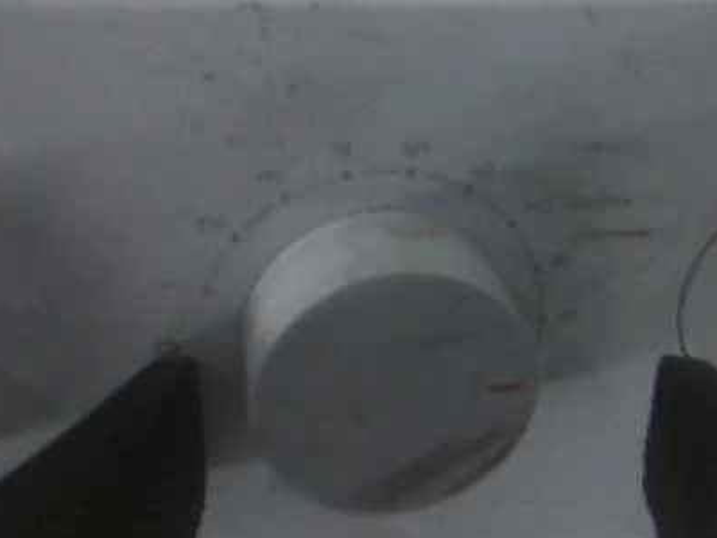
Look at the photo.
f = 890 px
The span of the white dial from edge to edge is 37 millimeters.
